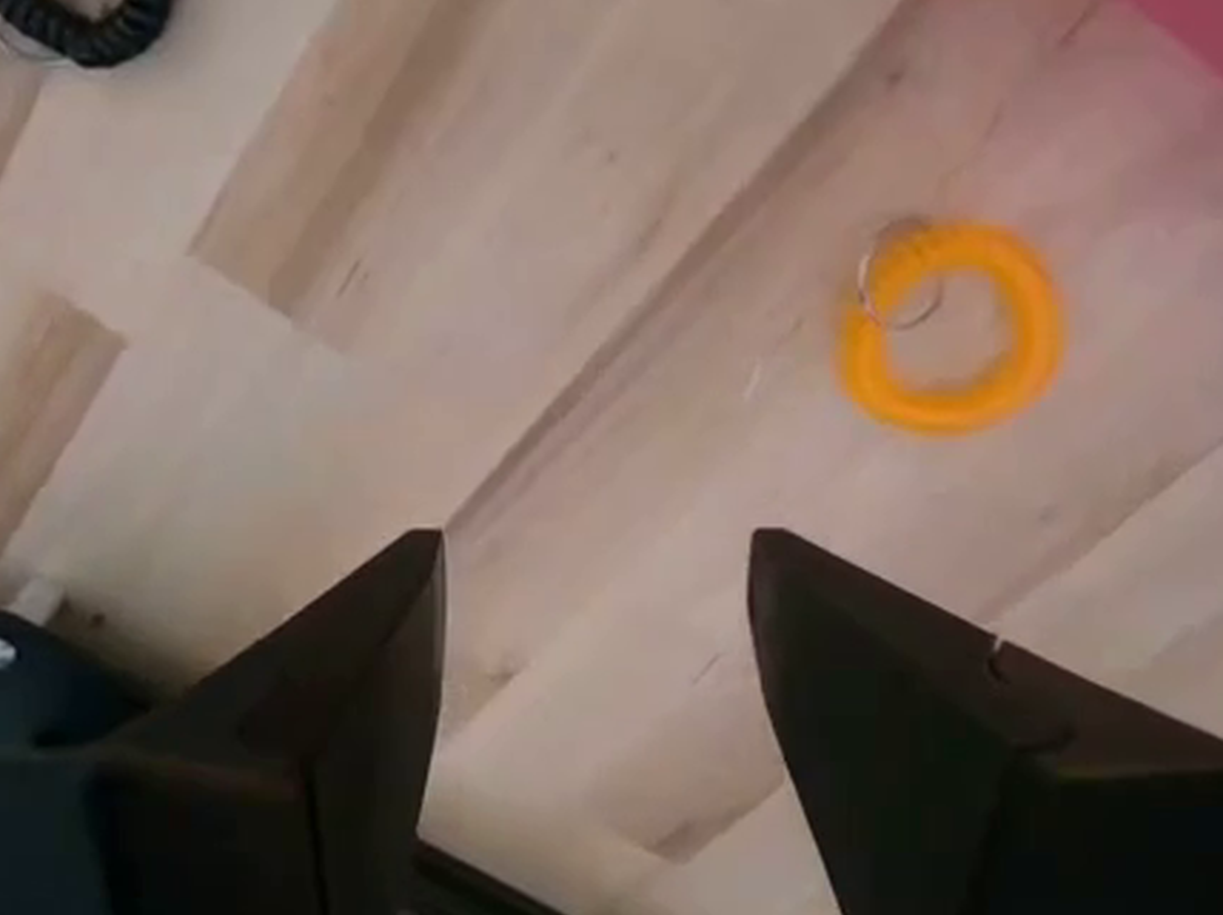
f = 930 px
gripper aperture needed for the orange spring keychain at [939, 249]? 5.0 cm
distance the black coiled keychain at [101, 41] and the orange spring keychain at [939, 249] 18.6 cm
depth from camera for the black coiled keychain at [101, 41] 19.0 cm
